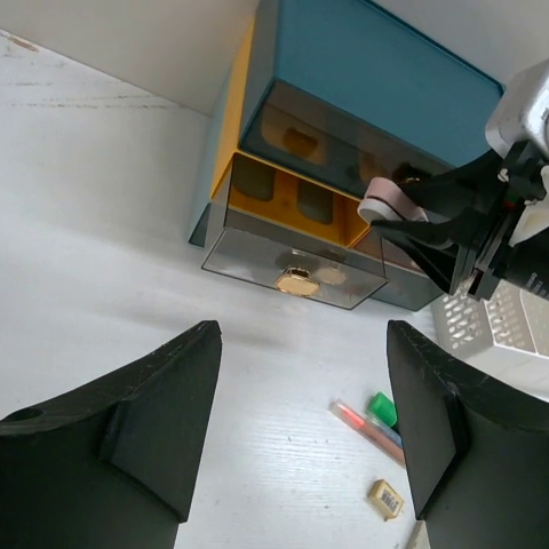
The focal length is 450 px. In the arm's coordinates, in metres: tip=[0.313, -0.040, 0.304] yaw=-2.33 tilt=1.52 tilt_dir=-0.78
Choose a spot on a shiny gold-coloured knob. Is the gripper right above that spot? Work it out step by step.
Shiny gold-coloured knob: at (294, 280)
Where the gripper would land: (133, 489)
Gap right in the image ~ 0.074 m
Gap up in the image ~ 0.149 m
Image right, in the arm's axes = (cos(yaw), sin(yaw)) = (cos(-2.33), sin(-2.33)) = (-0.688, -0.725)
Image up, in the arm's axes = (-sin(yaw), cos(yaw)) = (0.725, -0.688)
Move = gap right * image right + gap up * image up = 0.074 * (-0.688, -0.725) + 0.149 * (0.725, -0.688) = (0.057, -0.156) m
Target = tip + move = (0.313, -0.040) + (0.057, -0.156) = (0.370, -0.196) m
Length of the move = sqrt(0.057**2 + (-0.156)**2) = 0.166 m
Lined up (within 0.02 m)? 0.166 >= 0.02, so no
